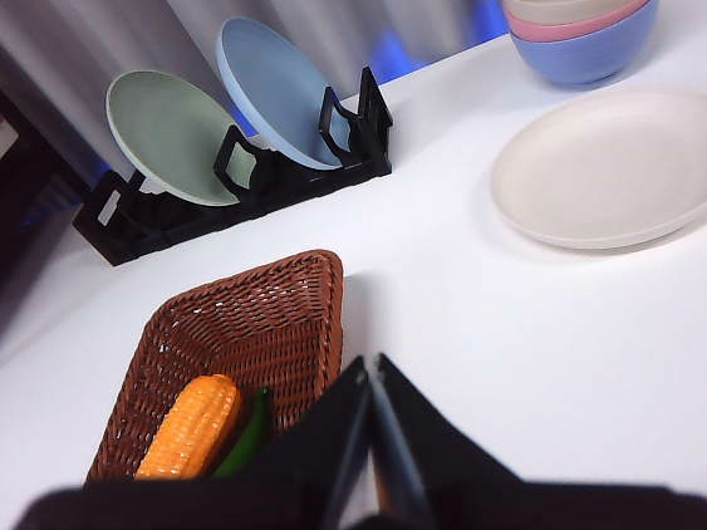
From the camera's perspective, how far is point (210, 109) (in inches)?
29.11

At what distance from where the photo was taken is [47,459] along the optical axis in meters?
0.551

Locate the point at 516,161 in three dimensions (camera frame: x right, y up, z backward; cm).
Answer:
(15.5, 9.9, -53.3)

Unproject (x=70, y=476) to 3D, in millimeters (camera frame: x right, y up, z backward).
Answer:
(-253, -190, -521)

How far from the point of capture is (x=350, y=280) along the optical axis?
54.6 centimetres

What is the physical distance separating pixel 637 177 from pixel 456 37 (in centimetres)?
38.7

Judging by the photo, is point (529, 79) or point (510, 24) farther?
point (529, 79)

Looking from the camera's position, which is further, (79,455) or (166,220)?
(166,220)

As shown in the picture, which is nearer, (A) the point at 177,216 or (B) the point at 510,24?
(B) the point at 510,24

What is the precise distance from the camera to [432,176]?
606 millimetres

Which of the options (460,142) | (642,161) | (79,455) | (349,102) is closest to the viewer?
(642,161)

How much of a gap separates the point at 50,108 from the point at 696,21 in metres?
0.859

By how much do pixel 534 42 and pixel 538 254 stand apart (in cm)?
23.1

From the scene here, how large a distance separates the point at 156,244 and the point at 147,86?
0.193 metres

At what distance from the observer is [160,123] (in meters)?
0.678

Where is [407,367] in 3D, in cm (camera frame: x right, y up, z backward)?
(4.3, -8.1, -44.6)

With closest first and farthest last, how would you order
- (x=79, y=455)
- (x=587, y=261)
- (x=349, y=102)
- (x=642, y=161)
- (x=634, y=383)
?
(x=634, y=383), (x=587, y=261), (x=642, y=161), (x=79, y=455), (x=349, y=102)

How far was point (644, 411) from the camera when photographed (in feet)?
1.131

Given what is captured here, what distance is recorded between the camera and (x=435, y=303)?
47.9 cm

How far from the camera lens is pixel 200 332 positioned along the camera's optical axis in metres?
0.528

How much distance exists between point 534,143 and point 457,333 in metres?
0.215

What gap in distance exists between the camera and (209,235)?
0.716 metres

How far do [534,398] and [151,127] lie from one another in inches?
20.39
